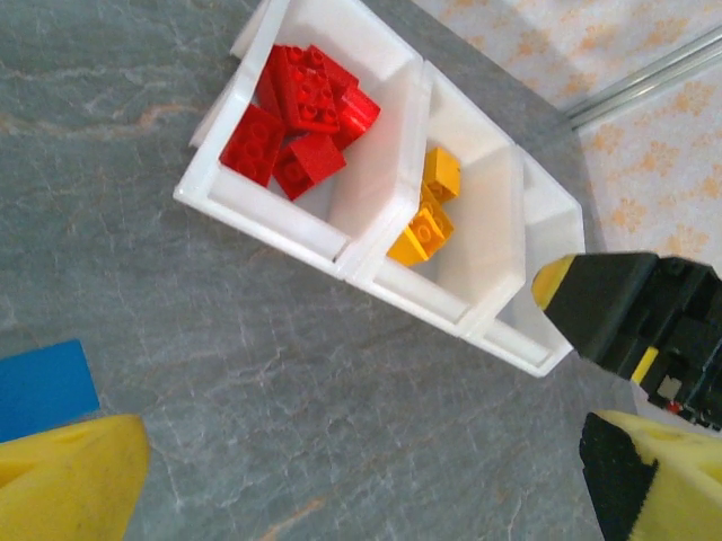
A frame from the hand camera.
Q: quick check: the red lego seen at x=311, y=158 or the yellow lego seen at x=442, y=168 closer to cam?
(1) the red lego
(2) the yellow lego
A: 1
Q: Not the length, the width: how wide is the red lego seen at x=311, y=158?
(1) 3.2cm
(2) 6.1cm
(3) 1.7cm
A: 1
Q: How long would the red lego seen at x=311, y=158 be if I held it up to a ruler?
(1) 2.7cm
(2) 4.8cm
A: 2
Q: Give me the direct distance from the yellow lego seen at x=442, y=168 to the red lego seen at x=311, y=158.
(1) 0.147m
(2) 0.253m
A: 1
